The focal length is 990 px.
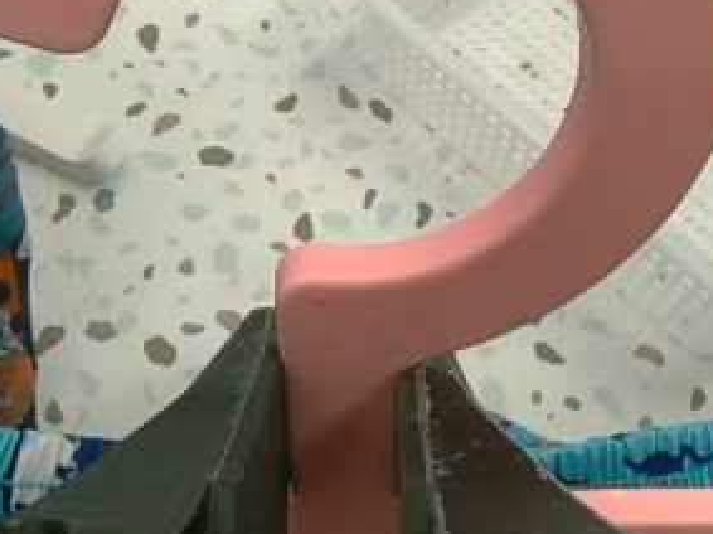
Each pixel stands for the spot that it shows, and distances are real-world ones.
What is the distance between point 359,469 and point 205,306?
42.0cm

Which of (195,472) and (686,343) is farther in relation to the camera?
(686,343)

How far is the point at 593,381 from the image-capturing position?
1.826 ft

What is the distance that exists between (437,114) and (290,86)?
98 millimetres

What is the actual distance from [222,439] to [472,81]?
44.1cm

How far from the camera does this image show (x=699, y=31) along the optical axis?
89 millimetres

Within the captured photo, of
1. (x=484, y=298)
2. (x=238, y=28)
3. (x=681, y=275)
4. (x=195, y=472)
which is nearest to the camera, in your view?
(x=195, y=472)

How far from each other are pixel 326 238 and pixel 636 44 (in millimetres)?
486

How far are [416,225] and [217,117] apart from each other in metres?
0.140

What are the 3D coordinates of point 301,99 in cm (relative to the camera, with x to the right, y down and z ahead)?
(-3.5, -10.8, 62.5)

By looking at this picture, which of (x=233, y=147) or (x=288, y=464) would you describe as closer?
(x=288, y=464)

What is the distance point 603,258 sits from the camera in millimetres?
106

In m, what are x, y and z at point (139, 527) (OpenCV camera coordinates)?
(-0.016, 0.019, 0.075)

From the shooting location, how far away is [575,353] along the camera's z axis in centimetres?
56.3

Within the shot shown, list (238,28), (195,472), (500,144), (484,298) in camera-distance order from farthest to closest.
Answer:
(238,28) → (500,144) → (484,298) → (195,472)

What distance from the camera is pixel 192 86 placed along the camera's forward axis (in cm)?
61.5

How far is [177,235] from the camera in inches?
22.02

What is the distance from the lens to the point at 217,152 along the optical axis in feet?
1.945

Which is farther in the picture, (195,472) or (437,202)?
(437,202)

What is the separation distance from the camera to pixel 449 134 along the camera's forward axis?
60.3 centimetres

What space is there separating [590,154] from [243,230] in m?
0.479

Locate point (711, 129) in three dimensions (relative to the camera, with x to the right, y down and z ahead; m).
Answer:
(0.036, -0.014, 0.096)

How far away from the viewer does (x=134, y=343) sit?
1.713 ft
